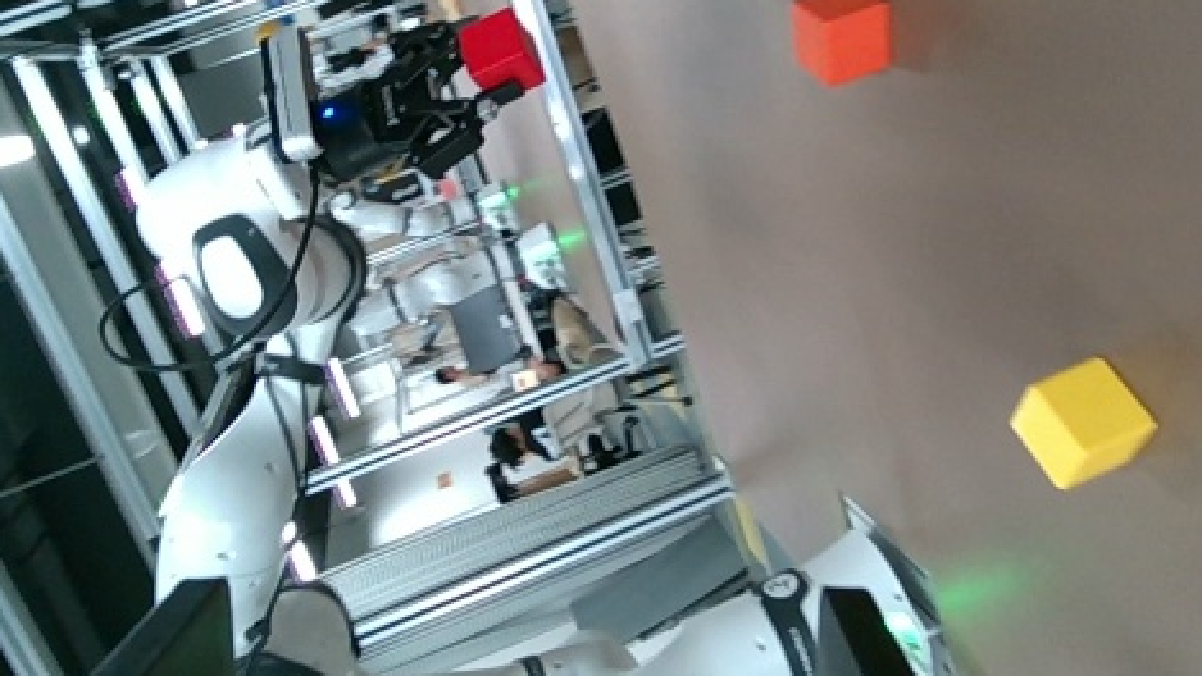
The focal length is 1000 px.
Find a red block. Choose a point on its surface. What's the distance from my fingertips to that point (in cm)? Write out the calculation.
Where the fingertips would meet: at (533, 605), depth ~ 16.4 cm
Red block: at (844, 24), depth ~ 67.2 cm
Forward = object depth - fingertip depth = 67.2 - 16.4 = 50.8 cm
Right of the fingertips ~ 17.7 cm
Down from the fingertips ~ -20.9 cm
Total distance = sqrt(forward**2 + right**2 + down**2) = sqrt(50.8**2 + 17.7**2 + (-20.9)**2) = 57.7 cm
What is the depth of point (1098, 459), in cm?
55.9
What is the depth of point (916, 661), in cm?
102.5
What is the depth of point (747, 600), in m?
1.06
